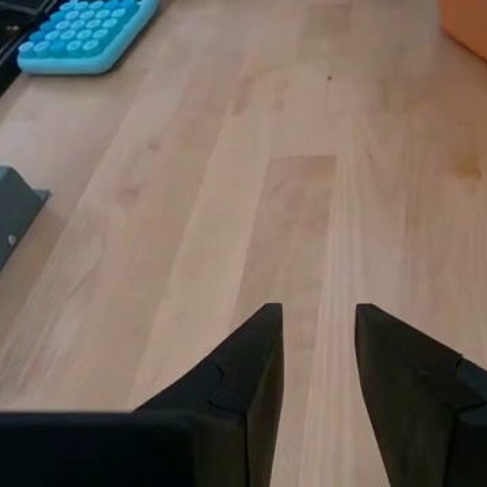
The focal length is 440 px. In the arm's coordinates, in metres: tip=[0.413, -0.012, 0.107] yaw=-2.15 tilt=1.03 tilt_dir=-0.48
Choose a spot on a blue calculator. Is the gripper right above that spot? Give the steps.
Blue calculator: at (80, 42)
Where the gripper would land: (351, 445)
Gap right in the picture ~ -0.222 m
Gap up in the picture ~ 0.360 m
Picture right, in the arm's axes = (cos(yaw), sin(yaw)) = (cos(-2.15), sin(-2.15)) = (-0.547, -0.837)
Picture up, in the arm's axes = (-sin(yaw), cos(yaw)) = (0.837, -0.547)
Move = gap right * picture right + gap up * picture up = -0.222 * (-0.547, -0.837) + 0.360 * (0.837, -0.547) = (0.423, -0.011) m
Target = tip + move = (0.413, -0.012) + (0.423, -0.011) = (0.836, -0.023) m
Distance to move = sqrt(0.423**2 + (-0.011)**2) = 0.423 m
Lined up (within 0.02 m)? 0.423 >= 0.02, so no
